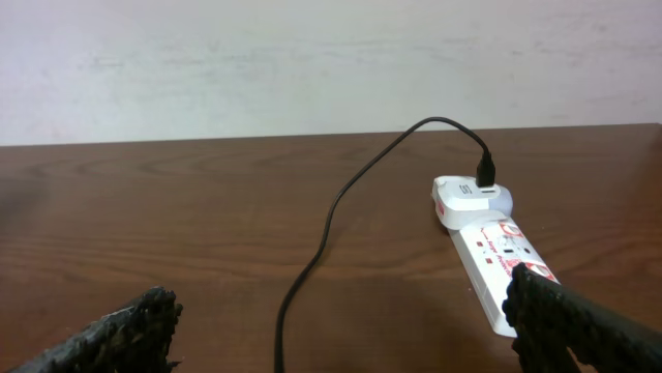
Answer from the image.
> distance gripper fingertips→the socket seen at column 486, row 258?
25.4 centimetres.
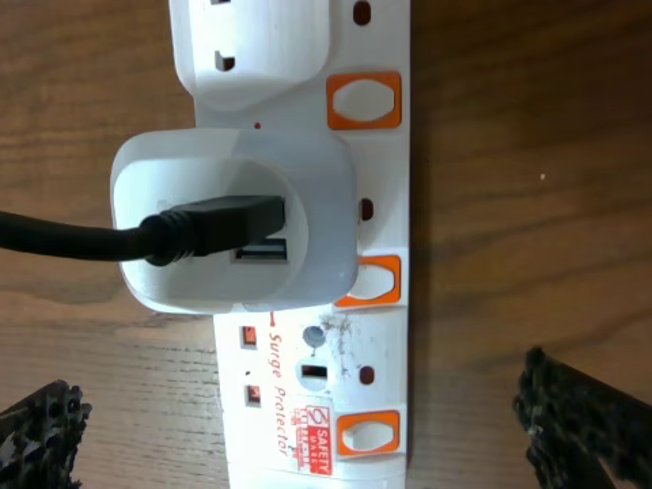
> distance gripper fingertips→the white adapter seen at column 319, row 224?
4.0 centimetres.
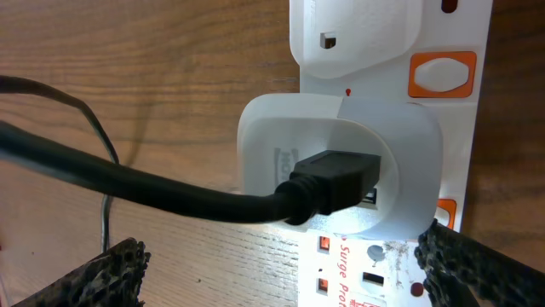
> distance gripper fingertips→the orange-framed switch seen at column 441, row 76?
8.6 centimetres.
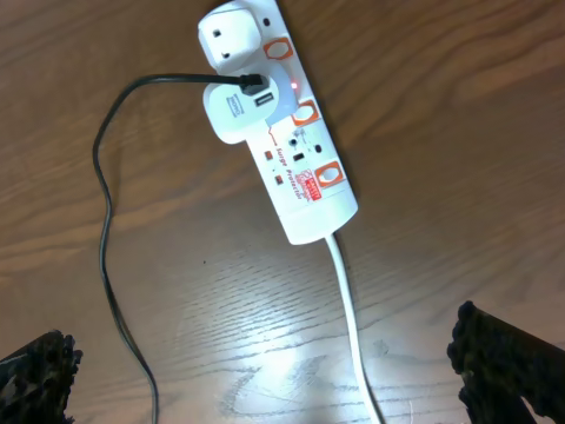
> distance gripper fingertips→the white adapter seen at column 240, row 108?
21.7 centimetres.
